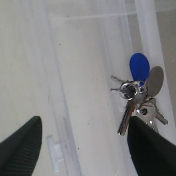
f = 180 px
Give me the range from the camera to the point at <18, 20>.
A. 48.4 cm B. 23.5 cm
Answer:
B
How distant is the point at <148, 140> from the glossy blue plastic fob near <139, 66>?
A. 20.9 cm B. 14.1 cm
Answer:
B
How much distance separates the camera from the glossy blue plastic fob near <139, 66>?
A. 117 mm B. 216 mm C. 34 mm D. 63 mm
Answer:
B
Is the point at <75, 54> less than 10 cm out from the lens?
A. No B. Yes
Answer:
A
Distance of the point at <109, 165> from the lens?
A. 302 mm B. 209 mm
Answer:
A
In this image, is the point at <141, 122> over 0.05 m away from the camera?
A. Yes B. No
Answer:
A
